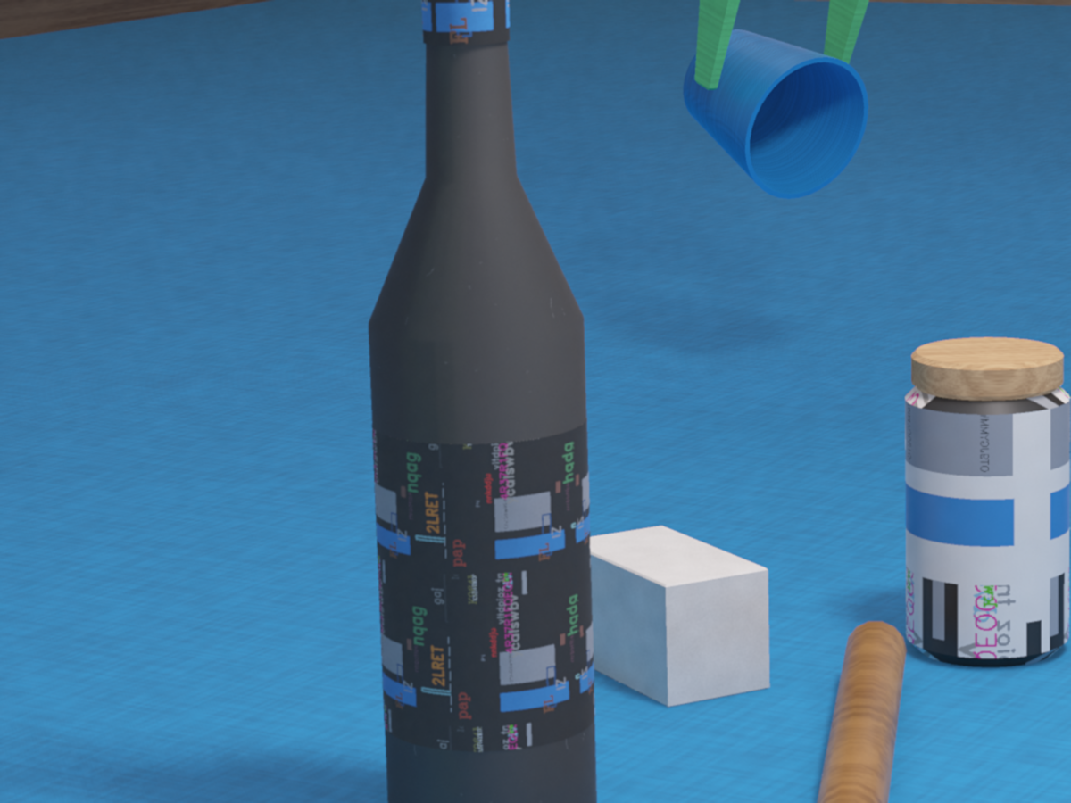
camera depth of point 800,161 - 1.87 m
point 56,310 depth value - 2.24 m
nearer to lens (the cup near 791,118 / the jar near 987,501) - The jar
